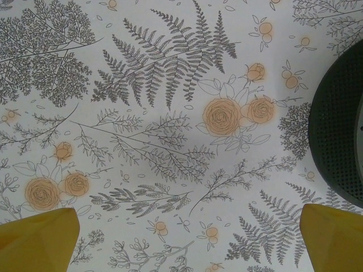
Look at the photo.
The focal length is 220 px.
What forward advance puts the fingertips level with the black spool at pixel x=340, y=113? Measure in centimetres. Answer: Something like 14.4 cm.
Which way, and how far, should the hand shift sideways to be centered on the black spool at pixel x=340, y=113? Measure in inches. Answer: Maybe 6.3 in to the right.
